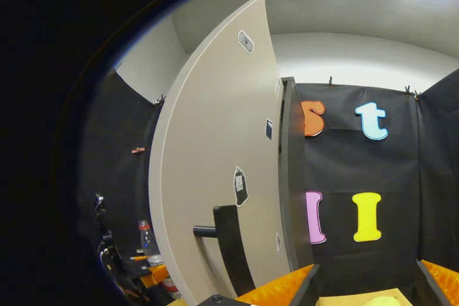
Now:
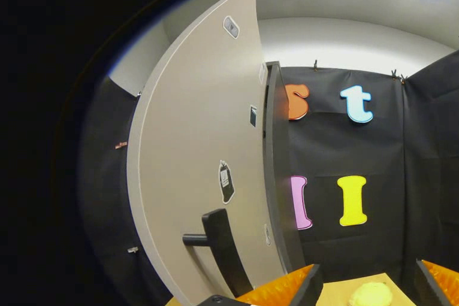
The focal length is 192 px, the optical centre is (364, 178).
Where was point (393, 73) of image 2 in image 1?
[407, 89]
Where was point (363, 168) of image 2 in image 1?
[378, 185]
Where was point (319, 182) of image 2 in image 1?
[334, 198]
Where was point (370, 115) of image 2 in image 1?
[384, 132]
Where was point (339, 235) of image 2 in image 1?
[353, 250]
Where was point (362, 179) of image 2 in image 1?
[377, 196]
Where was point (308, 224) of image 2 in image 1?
[322, 238]
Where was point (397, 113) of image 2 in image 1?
[412, 130]
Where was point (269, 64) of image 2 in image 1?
[284, 80]
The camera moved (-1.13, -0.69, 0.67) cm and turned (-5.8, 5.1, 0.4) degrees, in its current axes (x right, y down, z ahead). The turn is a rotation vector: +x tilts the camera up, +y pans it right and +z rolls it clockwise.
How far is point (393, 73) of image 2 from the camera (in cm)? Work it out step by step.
Match in image 1: (407, 89)
Lens distortion: too large to triangulate
Depth by eye ~ 118.8 cm
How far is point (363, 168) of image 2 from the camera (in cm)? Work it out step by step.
Match in image 1: (378, 185)
Lens distortion: small
With the camera's turn undone = (378, 185) rotated by (5.8, -5.1, -0.4) degrees = (361, 165)
Disparity in y = 165 - 168 = -3 px, too small to triangulate
Depth by eye ~ 107.0 cm
